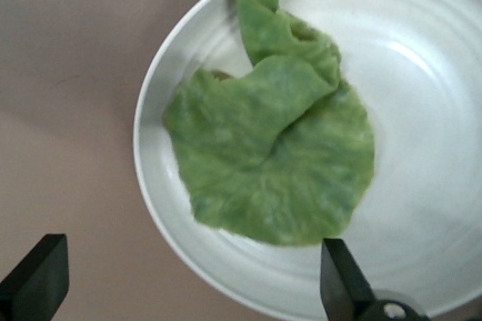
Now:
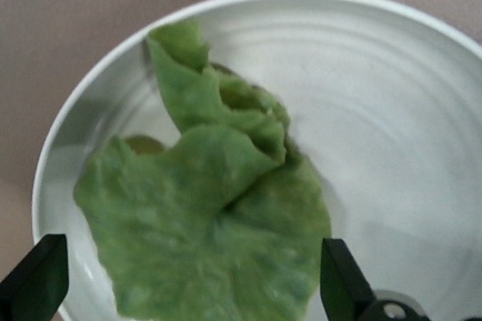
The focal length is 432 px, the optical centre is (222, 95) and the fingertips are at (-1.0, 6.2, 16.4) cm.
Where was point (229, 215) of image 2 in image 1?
[290, 135]
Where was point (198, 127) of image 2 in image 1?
[270, 57]
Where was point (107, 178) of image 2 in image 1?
[191, 104]
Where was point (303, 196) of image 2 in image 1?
[352, 117]
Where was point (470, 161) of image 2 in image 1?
out of view
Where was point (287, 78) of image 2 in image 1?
[339, 21]
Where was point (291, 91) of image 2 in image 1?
[343, 33]
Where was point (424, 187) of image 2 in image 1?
[453, 113]
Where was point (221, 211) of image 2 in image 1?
[283, 131]
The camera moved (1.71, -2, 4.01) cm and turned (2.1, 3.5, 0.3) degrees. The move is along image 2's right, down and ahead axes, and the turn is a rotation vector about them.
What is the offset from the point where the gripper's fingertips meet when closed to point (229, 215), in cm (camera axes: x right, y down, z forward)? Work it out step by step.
In image 1: (290, 135)
Lens distortion: small
Without the rotation = (290, 135) rotated by (-2.1, -3.5, -0.3) degrees = (264, 150)
Disparity in y = 150 − 215 = -65 px
Pixels from centre = 150 − 95 = 55 px
Depth = (focal length × move down − pixels from centre × move ahead) ÷ disparity = (432 × (-2) − 55 × 4.01) ÷ (-65) = (-864 − 220.55) ÷ (-65) = -1084.55 ÷ (-65) = 16.7 cm
Right of the camera = (x − centre x) × depth ÷ focal length = (229 − 222) × 16.7 ÷ 432 = 0.3 cm
Down from the camera = (y − centre y) × depth ÷ focal length = (215 − 95) × 16.7 ÷ 432 = 4.6 cm
Offset = (right, down, depth) − fingertips = (0.3, 4.6, 16.7) − (-1.0, 6.2, 16.4) = (1.3, -1.6, 0.3) cm
Between the fingers? maybe
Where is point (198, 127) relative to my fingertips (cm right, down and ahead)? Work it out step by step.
In image 1: (270, 57)
Lens distortion: small
Without the rotation = (270, 57) rotated by (-2.1, -3.5, -0.3) degrees = (243, 73)
Disparity in y = 73 − 127 = -54 px
Pixels from centre = 73 − 95 = -22 px
Depth = (focal length × move down − pixels from centre × move ahead) ÷ disparity = (432 × (-2) − (-22) × 4.01) ÷ (-54) = (-864 − (-88.22)) ÷ (-54) = -775.78 ÷ (-54) = 14.4 cm
Right of the camera = (x − centre x) × depth ÷ focal length = (198 − 222) × 14.4 ÷ 432 = -0.8 cm
Down from the camera = (y − centre y) × depth ÷ focal length = (127 − 95) × 14.4 ÷ 432 = 1.1 cm
Offset = (right, down, depth) − fingertips = (-0.8, 1.1, 14.4) − (-1.0, 6.2, 16.4) = (0.2, -5.1, -2.0) cm
Between the fingers? no
